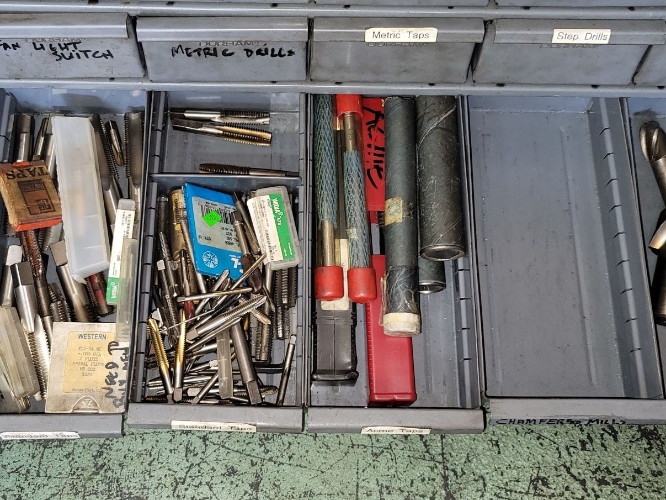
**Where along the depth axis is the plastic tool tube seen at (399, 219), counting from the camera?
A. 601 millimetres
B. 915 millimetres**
A

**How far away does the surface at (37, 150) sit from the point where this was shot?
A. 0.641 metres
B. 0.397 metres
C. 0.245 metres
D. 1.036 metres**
A

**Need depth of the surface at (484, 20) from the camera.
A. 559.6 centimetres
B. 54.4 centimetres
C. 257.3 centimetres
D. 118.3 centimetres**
B

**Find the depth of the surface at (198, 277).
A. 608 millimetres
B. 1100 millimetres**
A

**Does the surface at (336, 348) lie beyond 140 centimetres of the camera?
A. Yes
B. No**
B

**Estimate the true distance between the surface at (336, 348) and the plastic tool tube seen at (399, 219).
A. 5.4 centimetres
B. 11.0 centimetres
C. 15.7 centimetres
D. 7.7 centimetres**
B

